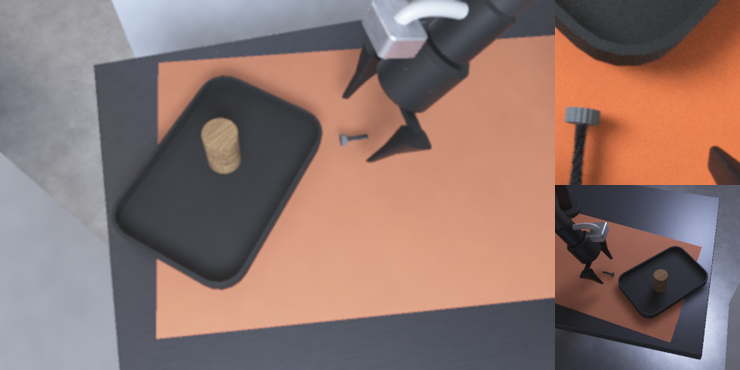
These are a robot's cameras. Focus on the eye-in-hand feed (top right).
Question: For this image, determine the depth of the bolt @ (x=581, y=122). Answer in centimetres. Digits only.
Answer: 15.3

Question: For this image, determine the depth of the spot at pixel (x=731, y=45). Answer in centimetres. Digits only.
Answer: 18.2

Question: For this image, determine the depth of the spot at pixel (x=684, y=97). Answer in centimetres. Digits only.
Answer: 17.5

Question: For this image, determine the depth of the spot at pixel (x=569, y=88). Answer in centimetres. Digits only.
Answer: 16.8

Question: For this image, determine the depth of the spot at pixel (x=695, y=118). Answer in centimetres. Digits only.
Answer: 17.5

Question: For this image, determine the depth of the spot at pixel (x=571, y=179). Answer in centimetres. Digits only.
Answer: 15.4

